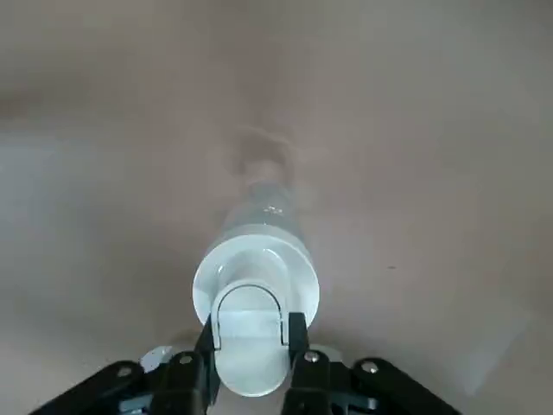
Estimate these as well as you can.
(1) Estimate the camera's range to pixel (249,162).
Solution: It's about 0.397 m away.
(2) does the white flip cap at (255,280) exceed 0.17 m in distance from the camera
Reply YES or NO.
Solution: NO
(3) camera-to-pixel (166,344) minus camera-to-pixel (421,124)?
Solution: The gap is 0.072 m.
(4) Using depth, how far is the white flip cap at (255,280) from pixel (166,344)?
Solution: Close to 0.398 m.
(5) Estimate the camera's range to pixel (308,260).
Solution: Around 0.165 m.
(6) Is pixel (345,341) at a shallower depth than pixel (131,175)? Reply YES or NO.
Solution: NO
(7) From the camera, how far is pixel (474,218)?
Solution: Somewhere near 0.425 m.
